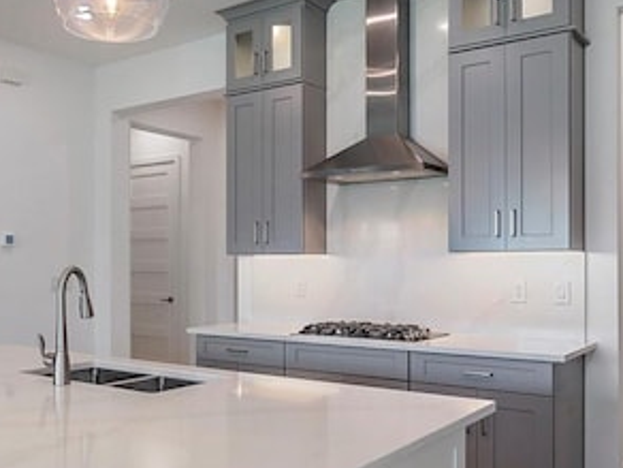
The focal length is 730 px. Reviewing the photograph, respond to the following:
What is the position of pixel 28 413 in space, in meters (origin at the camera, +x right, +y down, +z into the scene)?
(-0.75, 0.48, 1.85)

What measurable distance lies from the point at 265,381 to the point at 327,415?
0.54 metres

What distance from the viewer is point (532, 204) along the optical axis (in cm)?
372

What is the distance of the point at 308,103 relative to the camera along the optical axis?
4465mm

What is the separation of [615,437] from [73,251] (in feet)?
12.9

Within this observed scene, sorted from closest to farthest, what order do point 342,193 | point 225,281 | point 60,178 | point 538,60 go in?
point 538,60 → point 342,193 → point 60,178 → point 225,281

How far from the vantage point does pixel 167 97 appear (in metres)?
5.42

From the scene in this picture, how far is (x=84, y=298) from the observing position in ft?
6.95

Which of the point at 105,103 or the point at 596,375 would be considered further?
the point at 105,103

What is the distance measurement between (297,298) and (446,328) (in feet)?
3.35

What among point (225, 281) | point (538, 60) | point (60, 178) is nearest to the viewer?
point (538, 60)

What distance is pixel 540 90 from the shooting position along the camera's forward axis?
3.69 metres

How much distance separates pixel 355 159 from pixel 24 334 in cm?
283

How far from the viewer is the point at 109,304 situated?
18.6 feet

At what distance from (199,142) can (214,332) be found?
2.92m

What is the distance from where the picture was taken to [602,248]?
3.77m

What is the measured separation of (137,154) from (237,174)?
2909mm

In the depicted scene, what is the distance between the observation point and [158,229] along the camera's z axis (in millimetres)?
7004

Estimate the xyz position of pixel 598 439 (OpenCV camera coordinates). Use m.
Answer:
(1.38, 1.01, 3.75)

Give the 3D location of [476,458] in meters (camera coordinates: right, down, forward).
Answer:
(0.76, 1.05, 3.51)

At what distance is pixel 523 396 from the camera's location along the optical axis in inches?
134

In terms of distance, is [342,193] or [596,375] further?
[342,193]

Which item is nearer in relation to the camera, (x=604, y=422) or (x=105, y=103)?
(x=604, y=422)
